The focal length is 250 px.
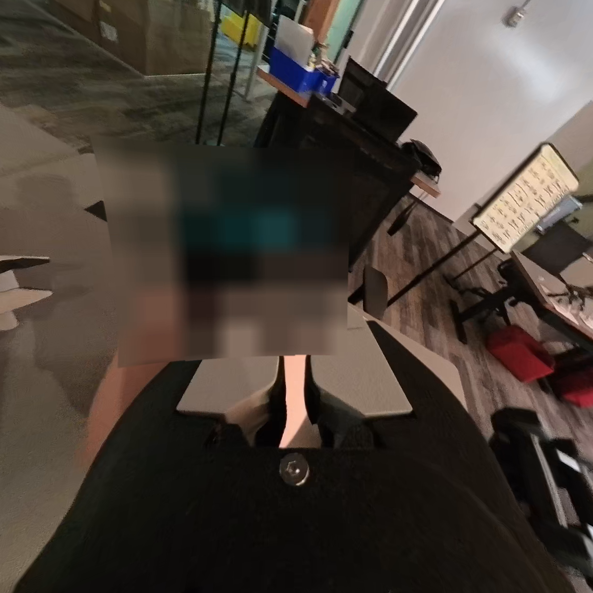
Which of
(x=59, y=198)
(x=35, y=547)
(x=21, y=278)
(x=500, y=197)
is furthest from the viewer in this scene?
(x=500, y=197)

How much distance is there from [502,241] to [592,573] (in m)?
1.062

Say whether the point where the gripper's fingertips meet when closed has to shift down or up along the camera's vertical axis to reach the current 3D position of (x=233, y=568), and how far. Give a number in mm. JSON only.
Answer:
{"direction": "down", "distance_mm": 56}

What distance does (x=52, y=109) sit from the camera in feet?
5.423

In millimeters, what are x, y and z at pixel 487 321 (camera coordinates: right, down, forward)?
(2116, 282, 2752)

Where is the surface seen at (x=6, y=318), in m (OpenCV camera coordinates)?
(-0.336, 0.026, 0.288)

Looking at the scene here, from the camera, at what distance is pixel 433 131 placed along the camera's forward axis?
141.20 inches

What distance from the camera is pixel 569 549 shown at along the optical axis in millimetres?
221

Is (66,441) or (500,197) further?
(500,197)

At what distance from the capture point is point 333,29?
280.7cm

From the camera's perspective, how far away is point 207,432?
60mm

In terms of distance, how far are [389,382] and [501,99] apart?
4837 millimetres

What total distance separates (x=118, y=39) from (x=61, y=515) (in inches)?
145.26

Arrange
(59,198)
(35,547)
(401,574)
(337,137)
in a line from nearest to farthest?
1. (401,574)
2. (35,547)
3. (59,198)
4. (337,137)

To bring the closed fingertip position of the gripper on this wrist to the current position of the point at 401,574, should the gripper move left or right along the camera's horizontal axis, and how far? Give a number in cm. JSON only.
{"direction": "right", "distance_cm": 1.6}

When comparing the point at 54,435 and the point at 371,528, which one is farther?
the point at 54,435

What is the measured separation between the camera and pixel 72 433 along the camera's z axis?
0.327 m

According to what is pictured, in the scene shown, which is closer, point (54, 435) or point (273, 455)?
point (273, 455)

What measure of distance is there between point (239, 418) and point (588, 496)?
0.443 metres

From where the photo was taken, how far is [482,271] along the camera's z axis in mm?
3702

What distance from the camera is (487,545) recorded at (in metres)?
0.041

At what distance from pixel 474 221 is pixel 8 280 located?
1.246 metres

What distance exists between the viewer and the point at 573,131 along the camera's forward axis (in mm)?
3947

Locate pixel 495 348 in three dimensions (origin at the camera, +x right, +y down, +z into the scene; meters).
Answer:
(1.863, 0.486, 2.325)

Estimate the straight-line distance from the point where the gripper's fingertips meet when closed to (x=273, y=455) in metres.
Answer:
0.111

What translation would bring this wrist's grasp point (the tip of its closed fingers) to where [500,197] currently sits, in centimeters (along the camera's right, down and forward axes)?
(75.0, -35.0, 76.2)

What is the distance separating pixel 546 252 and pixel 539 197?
2.210 m
